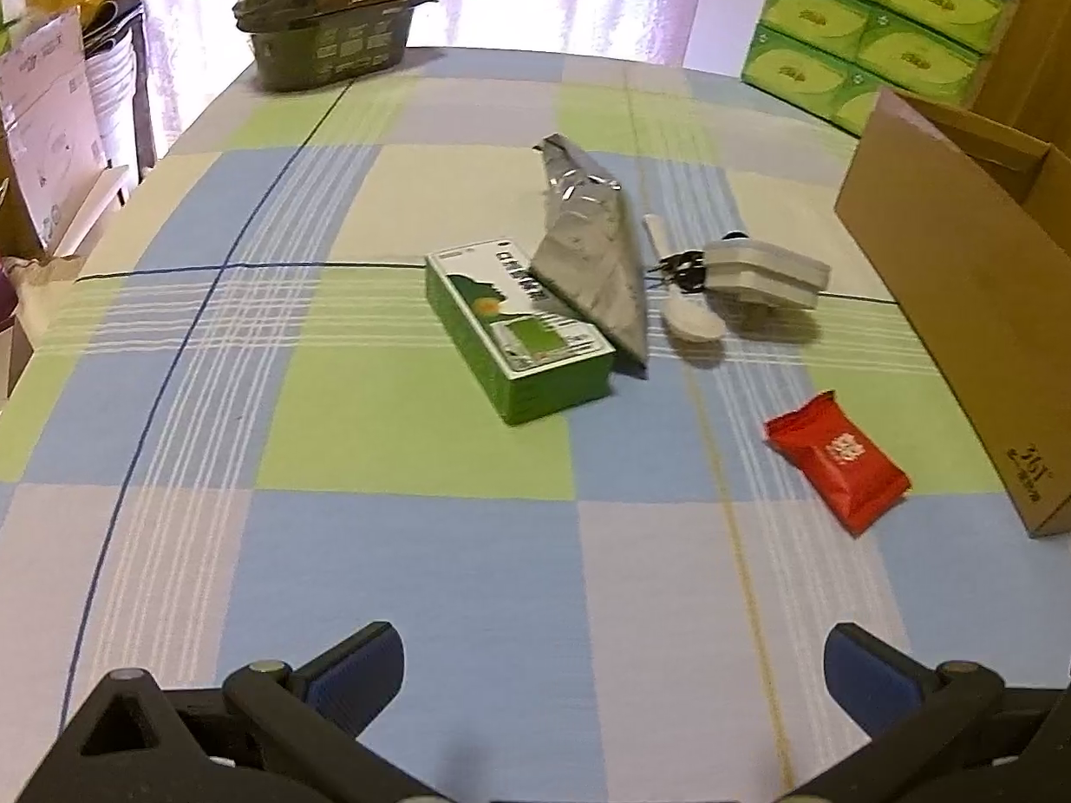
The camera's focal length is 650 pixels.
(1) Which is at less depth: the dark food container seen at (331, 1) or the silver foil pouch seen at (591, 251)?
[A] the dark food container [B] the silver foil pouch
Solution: B
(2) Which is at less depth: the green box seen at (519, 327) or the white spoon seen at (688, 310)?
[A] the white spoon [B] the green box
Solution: B
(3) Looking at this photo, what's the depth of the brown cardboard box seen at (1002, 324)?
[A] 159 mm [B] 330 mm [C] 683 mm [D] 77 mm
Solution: B
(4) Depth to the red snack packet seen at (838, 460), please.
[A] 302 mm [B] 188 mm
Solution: A
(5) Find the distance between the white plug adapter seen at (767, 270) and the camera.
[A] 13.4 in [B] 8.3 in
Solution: A
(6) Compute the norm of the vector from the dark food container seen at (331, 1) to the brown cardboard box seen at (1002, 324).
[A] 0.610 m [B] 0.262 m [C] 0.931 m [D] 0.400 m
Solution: A
